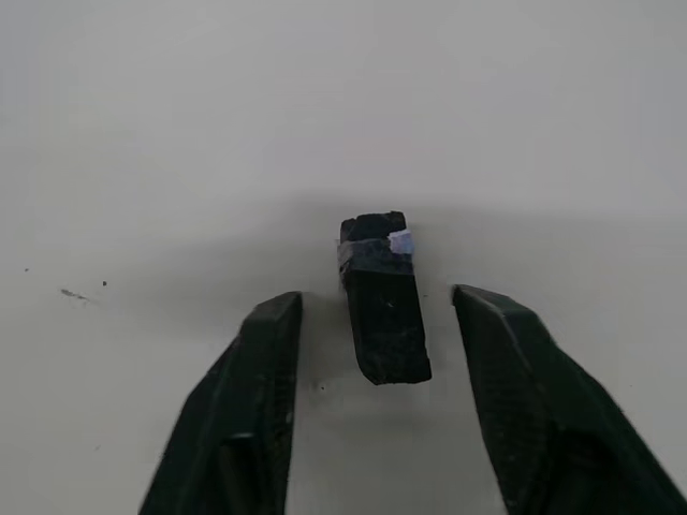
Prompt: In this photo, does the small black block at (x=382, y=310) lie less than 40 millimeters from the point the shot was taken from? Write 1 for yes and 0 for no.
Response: 0

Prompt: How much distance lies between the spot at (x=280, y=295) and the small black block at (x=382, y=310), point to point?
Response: 25 millimeters

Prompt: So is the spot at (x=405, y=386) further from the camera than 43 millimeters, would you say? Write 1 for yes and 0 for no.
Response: 1

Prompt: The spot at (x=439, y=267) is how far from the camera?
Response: 110 millimeters

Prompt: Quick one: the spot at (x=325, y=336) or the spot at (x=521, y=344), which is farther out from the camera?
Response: the spot at (x=325, y=336)

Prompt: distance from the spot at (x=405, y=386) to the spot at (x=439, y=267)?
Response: 31 millimeters

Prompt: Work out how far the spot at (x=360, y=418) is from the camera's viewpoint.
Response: 96 millimeters

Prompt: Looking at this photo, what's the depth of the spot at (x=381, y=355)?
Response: 92 millimeters

